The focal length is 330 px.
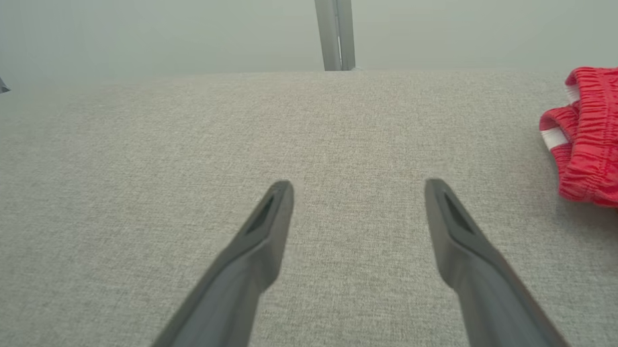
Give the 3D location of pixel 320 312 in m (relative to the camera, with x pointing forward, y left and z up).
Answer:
(0.177, -0.007, -0.074)

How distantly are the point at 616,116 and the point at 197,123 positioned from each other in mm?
337

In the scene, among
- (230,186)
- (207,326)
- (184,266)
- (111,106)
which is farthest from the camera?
(111,106)

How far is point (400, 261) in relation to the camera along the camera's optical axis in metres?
0.188

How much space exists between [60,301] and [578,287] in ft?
0.963

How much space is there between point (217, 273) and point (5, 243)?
0.264 meters

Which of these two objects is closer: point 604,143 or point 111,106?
point 604,143

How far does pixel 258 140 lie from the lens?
0.302 meters

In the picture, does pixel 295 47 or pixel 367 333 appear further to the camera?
pixel 295 47

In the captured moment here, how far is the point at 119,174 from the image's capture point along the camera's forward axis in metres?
0.294

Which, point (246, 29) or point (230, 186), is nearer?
point (230, 186)

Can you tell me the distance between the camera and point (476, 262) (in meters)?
0.075

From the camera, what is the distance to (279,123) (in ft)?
1.046

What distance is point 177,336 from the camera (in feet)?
0.213

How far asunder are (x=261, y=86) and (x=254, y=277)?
0.341m

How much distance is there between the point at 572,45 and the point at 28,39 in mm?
1209

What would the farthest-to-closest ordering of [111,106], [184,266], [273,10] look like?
[273,10]
[111,106]
[184,266]

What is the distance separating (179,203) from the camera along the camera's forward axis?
0.256 m

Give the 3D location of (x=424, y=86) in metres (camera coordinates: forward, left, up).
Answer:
(0.341, -0.124, 0.094)

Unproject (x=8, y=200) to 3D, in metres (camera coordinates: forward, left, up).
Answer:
(0.292, 0.249, -0.022)

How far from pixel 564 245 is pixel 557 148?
78 mm

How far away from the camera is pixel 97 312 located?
0.652ft

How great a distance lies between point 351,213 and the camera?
0.219 m
